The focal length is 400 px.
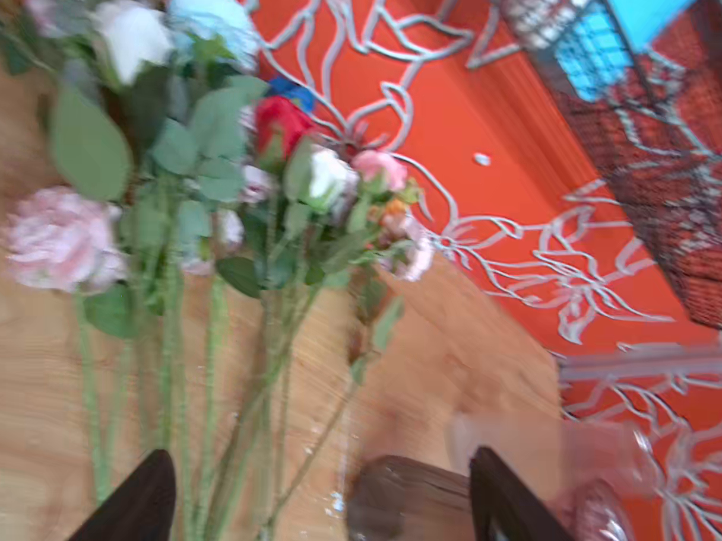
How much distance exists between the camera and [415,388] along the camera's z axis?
1.757ft

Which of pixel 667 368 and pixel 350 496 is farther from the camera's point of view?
pixel 667 368

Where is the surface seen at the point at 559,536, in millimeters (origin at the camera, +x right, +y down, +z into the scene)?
(30, 38, 69)

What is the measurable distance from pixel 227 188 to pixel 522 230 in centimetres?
48.2

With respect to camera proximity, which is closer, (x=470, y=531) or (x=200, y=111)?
(x=470, y=531)

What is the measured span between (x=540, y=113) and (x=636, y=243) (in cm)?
27.2

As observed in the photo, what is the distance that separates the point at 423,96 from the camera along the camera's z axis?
1.565 feet

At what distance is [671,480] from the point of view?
0.765 meters

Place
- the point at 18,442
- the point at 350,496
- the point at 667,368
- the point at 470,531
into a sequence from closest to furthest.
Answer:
the point at 470,531
the point at 18,442
the point at 350,496
the point at 667,368

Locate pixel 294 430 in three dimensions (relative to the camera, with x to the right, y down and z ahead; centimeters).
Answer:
(-6.5, 14.2, 38.7)

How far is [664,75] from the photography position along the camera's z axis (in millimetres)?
413

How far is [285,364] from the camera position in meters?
0.392

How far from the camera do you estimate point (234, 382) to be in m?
0.353

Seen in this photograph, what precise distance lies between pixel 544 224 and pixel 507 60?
0.260m

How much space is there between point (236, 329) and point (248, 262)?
0.074m

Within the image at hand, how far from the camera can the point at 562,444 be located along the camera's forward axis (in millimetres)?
483

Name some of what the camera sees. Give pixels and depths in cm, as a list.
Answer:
- flowers (172, 157): 26.4 cm

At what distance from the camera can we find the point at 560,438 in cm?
48.8
